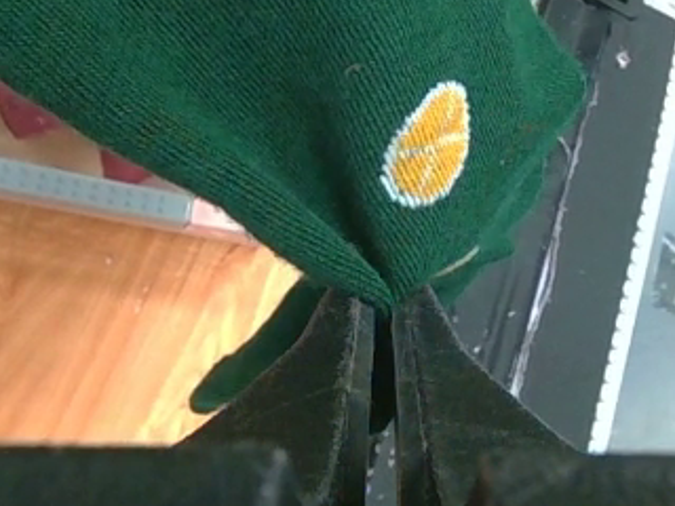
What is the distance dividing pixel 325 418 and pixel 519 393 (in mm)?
418

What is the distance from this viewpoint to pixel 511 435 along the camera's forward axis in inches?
3.30

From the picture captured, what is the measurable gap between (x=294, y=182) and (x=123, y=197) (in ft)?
0.783

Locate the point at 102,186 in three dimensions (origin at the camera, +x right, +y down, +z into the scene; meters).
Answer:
(-0.088, -0.025, 0.347)

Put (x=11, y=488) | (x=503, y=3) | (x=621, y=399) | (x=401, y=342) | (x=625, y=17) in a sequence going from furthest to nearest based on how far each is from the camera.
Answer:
1. (x=625, y=17)
2. (x=621, y=399)
3. (x=503, y=3)
4. (x=401, y=342)
5. (x=11, y=488)

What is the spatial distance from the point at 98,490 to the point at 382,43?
3.59 inches

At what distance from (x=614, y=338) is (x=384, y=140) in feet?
1.410

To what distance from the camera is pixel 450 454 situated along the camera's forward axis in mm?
77

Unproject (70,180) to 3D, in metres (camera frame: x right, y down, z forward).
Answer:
(-0.098, -0.028, 0.343)

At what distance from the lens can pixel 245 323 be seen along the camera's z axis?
44.6cm

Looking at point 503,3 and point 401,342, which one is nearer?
point 401,342

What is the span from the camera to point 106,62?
0.109 m

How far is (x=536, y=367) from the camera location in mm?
496

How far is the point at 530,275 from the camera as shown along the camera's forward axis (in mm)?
506

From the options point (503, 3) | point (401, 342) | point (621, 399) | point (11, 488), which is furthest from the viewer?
point (621, 399)

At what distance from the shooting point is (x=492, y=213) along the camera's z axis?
14.1 centimetres

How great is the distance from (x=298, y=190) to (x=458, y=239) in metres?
0.027

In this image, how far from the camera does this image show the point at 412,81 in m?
0.121

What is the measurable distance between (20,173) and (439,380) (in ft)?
0.903

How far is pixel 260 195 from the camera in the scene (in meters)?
0.119

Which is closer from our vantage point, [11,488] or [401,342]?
[11,488]

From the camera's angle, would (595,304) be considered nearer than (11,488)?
No

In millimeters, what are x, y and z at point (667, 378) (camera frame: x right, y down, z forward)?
(193, 73, 528)
